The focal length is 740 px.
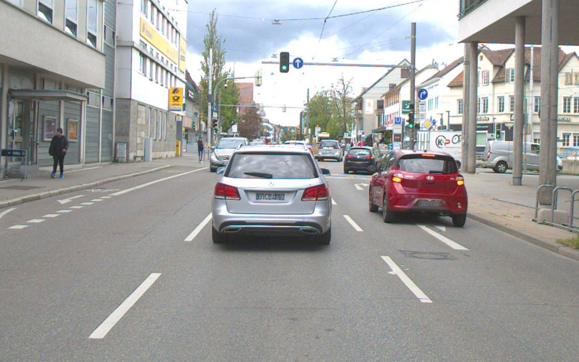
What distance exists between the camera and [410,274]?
8.91 meters

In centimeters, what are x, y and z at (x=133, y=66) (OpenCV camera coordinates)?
(-897, -626, 4231)

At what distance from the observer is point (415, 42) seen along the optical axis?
39555 mm

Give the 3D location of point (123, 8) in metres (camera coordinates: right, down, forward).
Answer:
(-9.55, -9.41, 42.04)

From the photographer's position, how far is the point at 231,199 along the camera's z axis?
1034 centimetres

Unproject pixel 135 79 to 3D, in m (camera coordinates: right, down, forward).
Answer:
(-8.98, -5.65, 43.09)

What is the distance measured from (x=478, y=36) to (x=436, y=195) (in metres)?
24.8

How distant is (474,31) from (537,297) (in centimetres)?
3058

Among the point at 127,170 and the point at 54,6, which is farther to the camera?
the point at 127,170

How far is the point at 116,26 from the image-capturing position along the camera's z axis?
41.9m

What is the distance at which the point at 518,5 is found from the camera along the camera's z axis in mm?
29930

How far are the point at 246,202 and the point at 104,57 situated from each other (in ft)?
87.9

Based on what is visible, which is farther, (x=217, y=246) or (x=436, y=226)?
(x=436, y=226)

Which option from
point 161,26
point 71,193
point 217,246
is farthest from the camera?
point 161,26

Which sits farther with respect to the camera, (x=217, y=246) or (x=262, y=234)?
(x=217, y=246)

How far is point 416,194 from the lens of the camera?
14.6m

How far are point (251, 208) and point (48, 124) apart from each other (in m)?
22.9

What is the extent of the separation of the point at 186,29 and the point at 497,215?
52647 millimetres

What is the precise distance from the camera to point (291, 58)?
39508mm

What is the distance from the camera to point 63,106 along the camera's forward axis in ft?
105

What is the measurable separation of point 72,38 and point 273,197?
21802mm

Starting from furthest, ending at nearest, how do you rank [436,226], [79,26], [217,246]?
[79,26]
[436,226]
[217,246]

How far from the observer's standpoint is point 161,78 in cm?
5251
